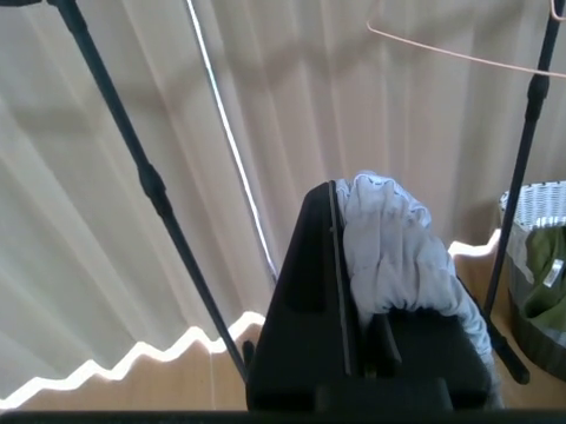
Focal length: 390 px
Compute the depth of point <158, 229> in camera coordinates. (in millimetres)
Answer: Depth: 1022 millimetres.
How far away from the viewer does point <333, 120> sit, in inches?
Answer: Maybe 36.7 inches.
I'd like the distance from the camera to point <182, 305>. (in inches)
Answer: 49.6 inches, roughly.
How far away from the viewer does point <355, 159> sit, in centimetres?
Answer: 101.7 centimetres from the camera.
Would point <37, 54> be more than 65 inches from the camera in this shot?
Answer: no
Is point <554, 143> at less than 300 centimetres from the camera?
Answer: yes
